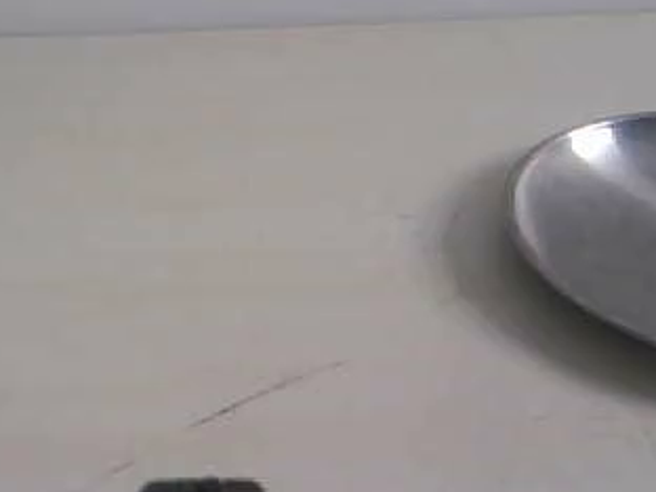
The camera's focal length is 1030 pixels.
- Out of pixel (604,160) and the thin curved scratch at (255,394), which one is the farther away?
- Pixel (604,160).
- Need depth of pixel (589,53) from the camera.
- Roughly 0.642 m.
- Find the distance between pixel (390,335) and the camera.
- Roughly 0.416 m.
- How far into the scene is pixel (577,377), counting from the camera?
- Roughly 0.399 m.
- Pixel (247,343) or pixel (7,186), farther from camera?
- Pixel (7,186).
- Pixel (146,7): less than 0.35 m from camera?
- No.
